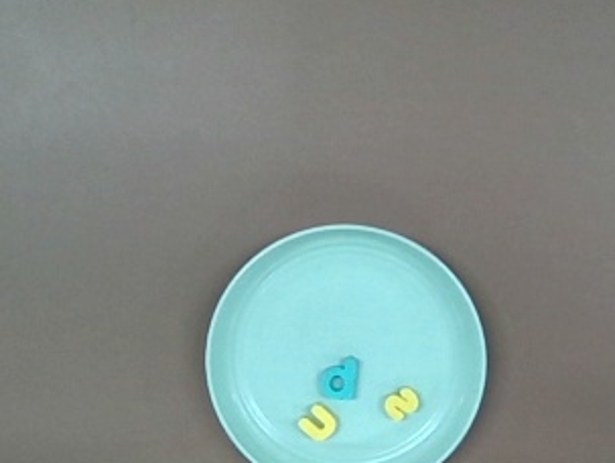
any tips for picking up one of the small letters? pinch it gently by its edges
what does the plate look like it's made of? It looks like smooth, hard plastic, though it could be glazed ceramic.
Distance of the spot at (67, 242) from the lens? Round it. approximately 60 centimetres
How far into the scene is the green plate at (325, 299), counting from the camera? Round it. approximately 57 centimetres
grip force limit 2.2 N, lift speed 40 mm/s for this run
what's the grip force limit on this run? 2.2 N
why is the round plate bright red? It isn't red, the plate is a pale blue-green.
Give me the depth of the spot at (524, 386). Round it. approximately 56 centimetres
